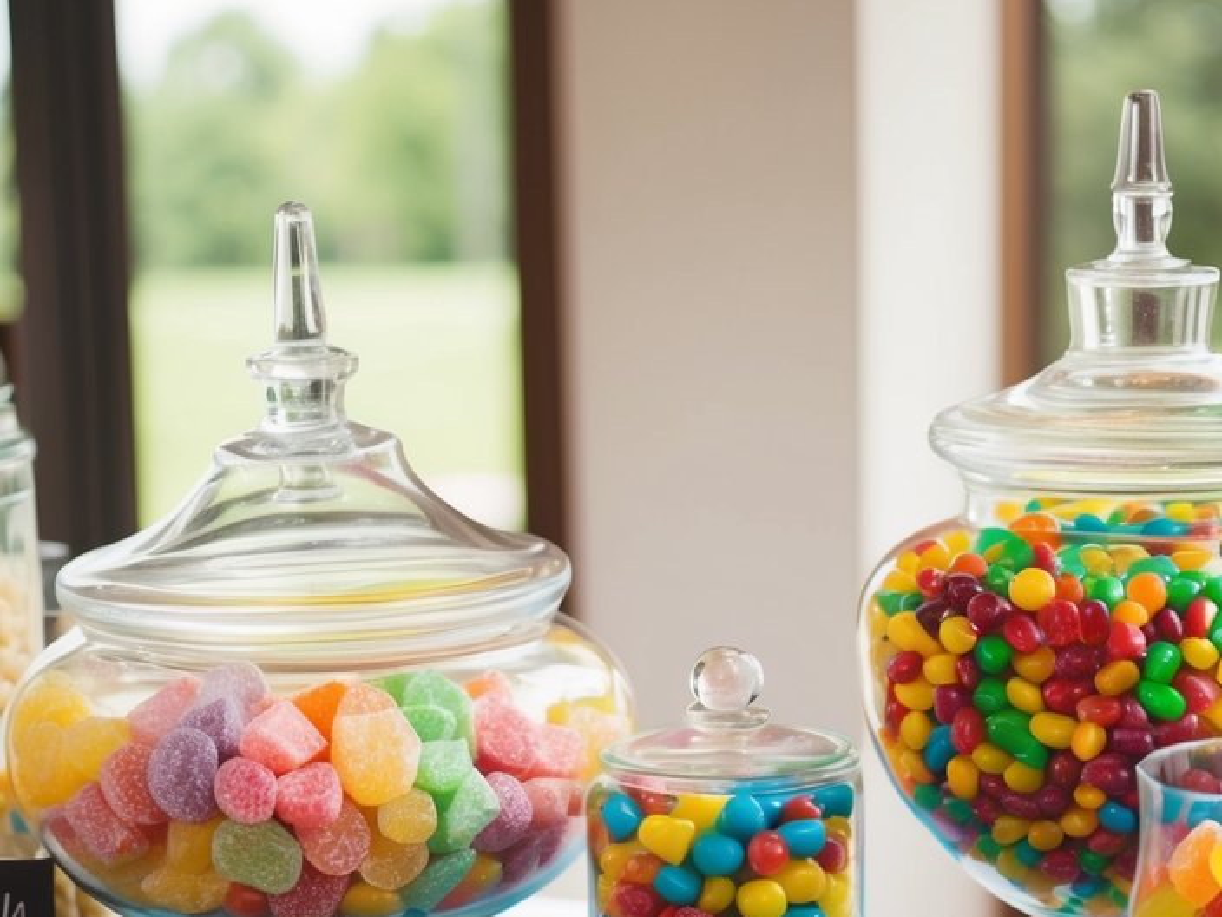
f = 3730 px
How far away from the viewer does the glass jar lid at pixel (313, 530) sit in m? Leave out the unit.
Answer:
1.56
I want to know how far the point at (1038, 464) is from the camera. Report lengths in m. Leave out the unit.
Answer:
1.55
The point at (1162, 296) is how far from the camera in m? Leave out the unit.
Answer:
1.59
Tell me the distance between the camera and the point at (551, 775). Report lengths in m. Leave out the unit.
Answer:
1.55
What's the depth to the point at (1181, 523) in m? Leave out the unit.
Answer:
1.53
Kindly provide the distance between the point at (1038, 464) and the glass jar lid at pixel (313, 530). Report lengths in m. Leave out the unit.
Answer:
0.30
